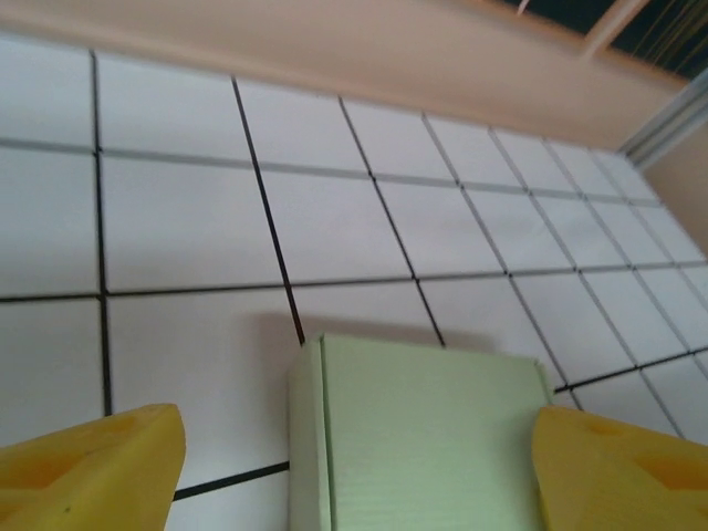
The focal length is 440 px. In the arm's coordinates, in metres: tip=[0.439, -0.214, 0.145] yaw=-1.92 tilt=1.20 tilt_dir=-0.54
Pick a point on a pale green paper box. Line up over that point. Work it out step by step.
Pale green paper box: pixel (412, 436)
Going straight down, the gripper lands at: (223, 525)
Error right in the image ≈ 0.071 m
Error up in the image ≈ 0.035 m
Image right, in the arm's axes = (cos(yaw), sin(yaw)) = (cos(-1.92), sin(-1.92)) = (-0.342, -0.940)
Image up, in the arm's axes = (-sin(yaw), cos(yaw)) = (0.940, -0.342)
Move = error right · image right + error up · image up = 0.071 · (-0.342, -0.940) + 0.035 · (0.940, -0.342) = (0.009, -0.079) m
Goal = tip + move = (0.439, -0.214) + (0.009, -0.079) = (0.448, -0.293) m
Distance to move = √(0.009² + (-0.079)²) = 0.080 m
Already lined up (within 0.02 m)? 0.080 ≥ 0.02, so no
